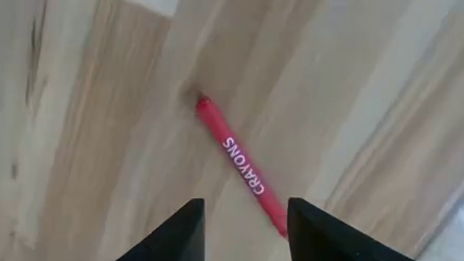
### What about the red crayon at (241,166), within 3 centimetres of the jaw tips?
Nope

